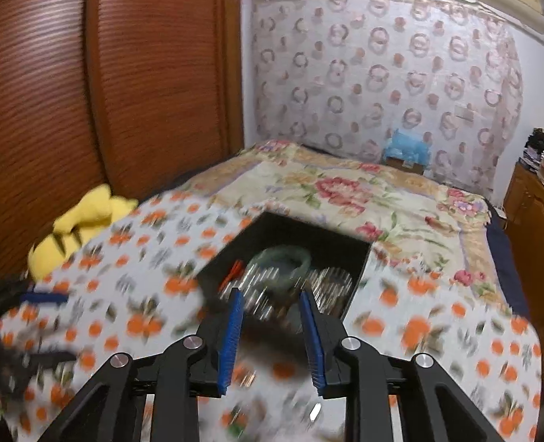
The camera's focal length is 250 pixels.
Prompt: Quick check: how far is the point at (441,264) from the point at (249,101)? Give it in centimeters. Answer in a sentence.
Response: In the real scene, the point at (441,264) and the point at (249,101) are separated by 211 cm, point to point.

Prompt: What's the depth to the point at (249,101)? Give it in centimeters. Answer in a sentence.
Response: Along the camera's viewing axis, the point at (249,101) is 215 cm out.

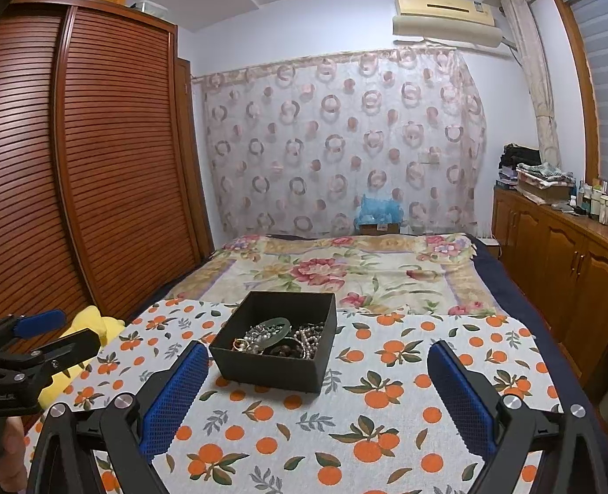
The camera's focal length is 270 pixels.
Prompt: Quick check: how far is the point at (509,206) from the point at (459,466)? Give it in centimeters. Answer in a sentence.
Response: In the real scene, the point at (509,206) and the point at (459,466) are separated by 204 cm, point to point.

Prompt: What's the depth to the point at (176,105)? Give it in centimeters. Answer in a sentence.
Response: Along the camera's viewing axis, the point at (176,105) is 121 cm out.

